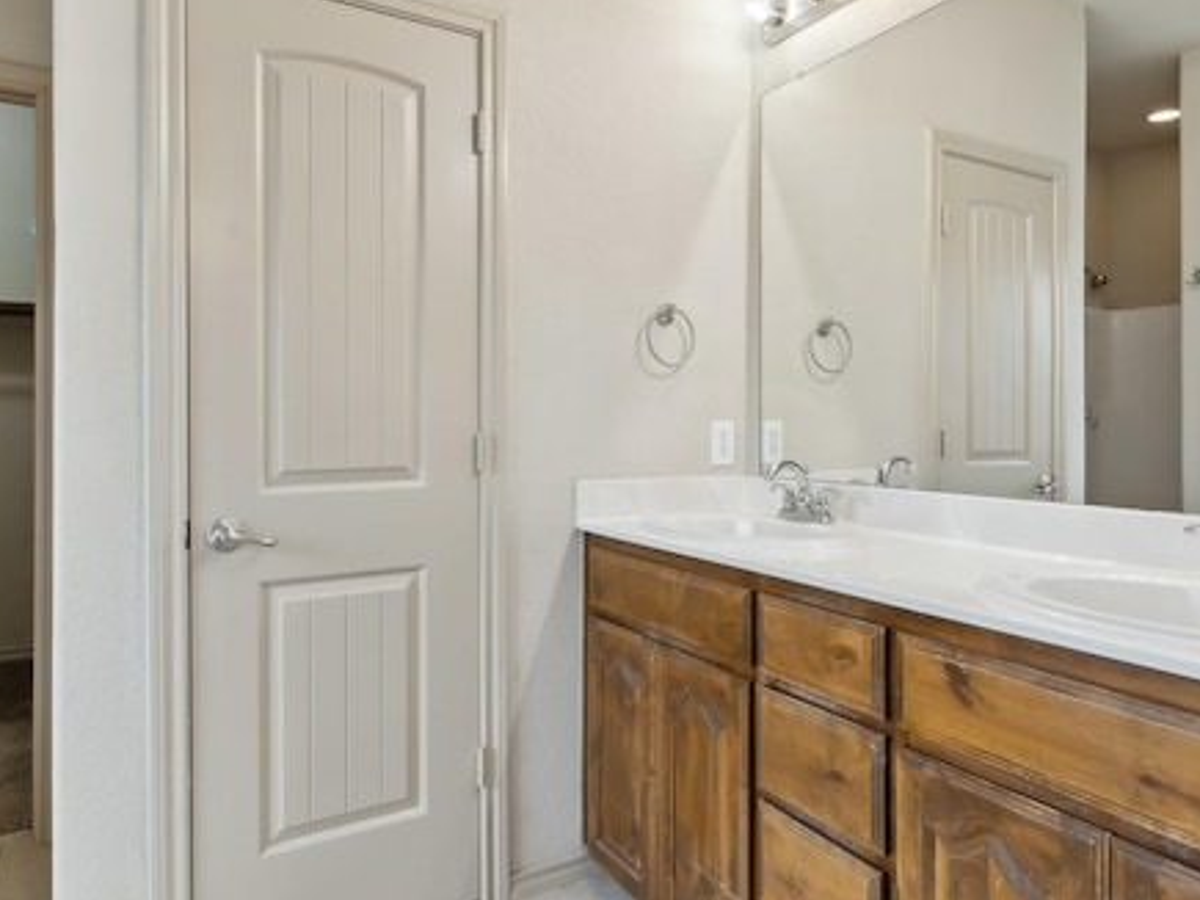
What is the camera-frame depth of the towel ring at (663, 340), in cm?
214.6
